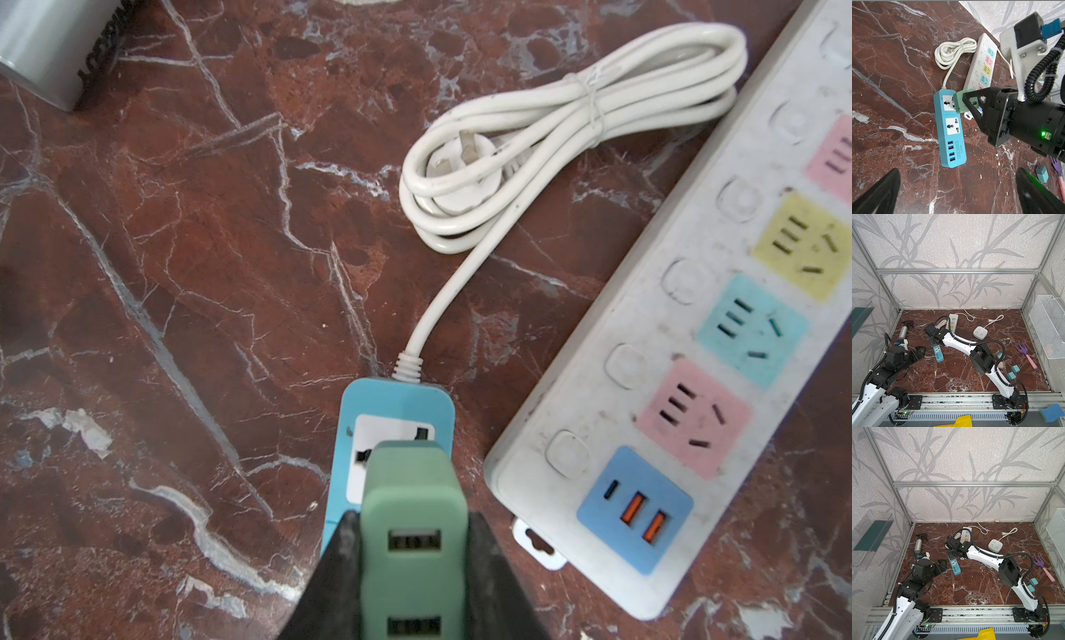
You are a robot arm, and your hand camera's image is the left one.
closer: pixel (589, 321) or the green plug at (412, 499): the green plug at (412, 499)
3D distance between pixel (812, 577) and pixel (41, 362): 15.6 in
depth to pixel (812, 577): 6.7 in
measured depth of pixel (534, 403): 6.3 in
